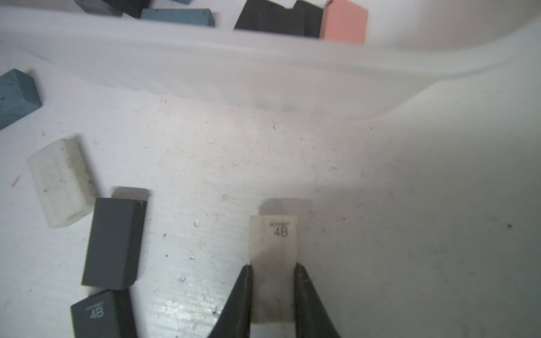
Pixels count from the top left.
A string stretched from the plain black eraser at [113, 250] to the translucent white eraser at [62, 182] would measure 4.9 cm.
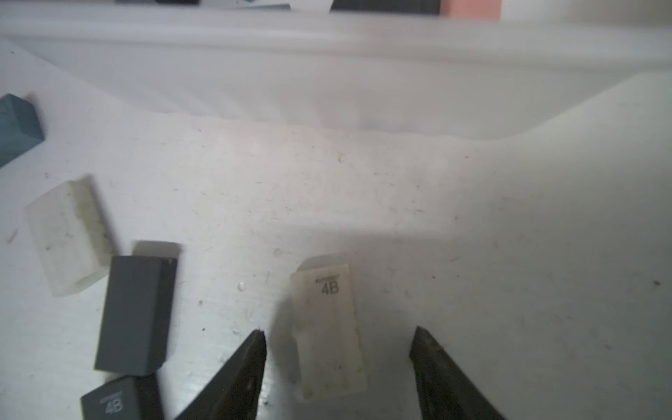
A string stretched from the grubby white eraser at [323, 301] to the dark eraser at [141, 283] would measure 7.9 cm.
